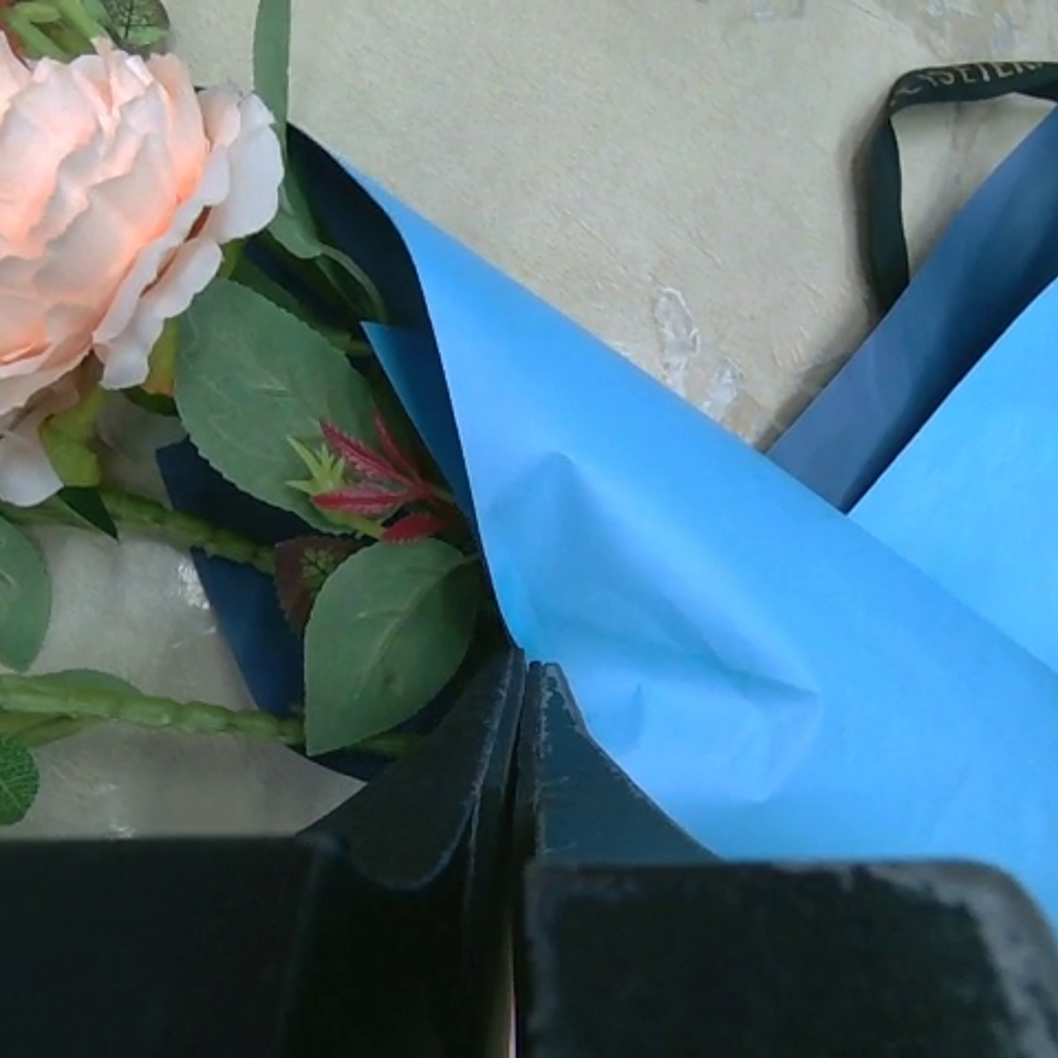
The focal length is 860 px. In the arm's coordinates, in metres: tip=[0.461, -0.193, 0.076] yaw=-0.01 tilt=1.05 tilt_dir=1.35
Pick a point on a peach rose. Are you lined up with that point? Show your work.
Peach rose: pixel (47, 210)
Spot straight below the gripper: (450, 678)
Offset right in the image ≈ -0.073 m
Offset up in the image ≈ 0.058 m
Image right, in the arm's axes = (cos(yaw), sin(yaw)) = (cos(-0.01), sin(-0.01)) = (1.000, -0.010)
Image up, in the arm's axes = (-sin(yaw), cos(yaw)) = (0.010, 1.000)
Move = offset right · image right + offset up · image up = -0.073 · (1.000, -0.010) + 0.058 · (0.010, 1.000) = (-0.072, 0.059) m
New position = tip + move = (0.461, -0.193) + (-0.072, 0.059) = (0.389, -0.134) m
Distance to move = √((-0.072)² + 0.059²) = 0.093 m
Lined up (within 0.02 m)? 0.093 ≥ 0.02, so no
